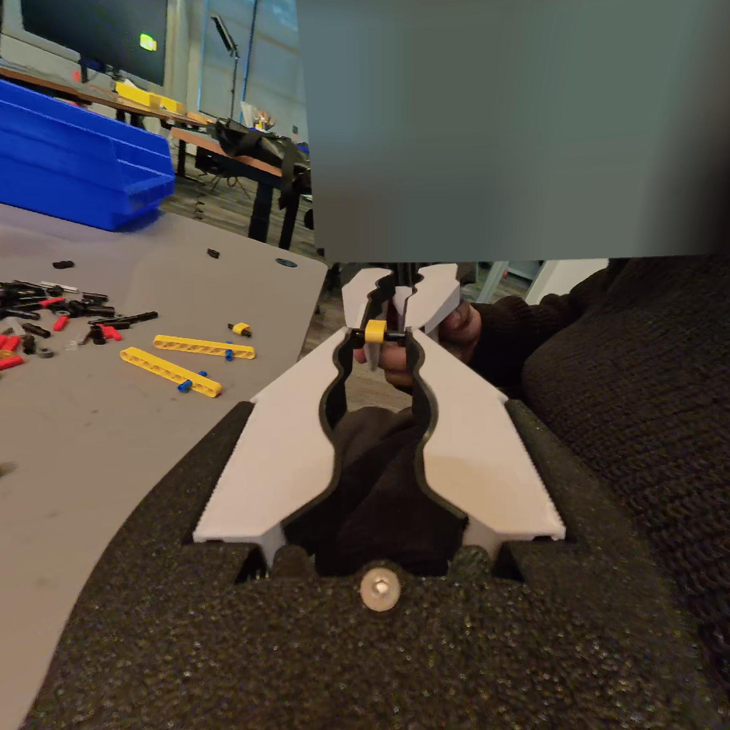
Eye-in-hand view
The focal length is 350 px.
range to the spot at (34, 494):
15.8cm
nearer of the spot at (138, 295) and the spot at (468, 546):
The spot at (468, 546)
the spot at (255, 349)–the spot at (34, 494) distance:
17.7cm
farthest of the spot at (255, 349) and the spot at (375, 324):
The spot at (255, 349)
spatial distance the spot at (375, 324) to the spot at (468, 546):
11.5cm
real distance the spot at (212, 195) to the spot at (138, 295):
480.3cm
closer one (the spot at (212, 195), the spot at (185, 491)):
The spot at (185, 491)
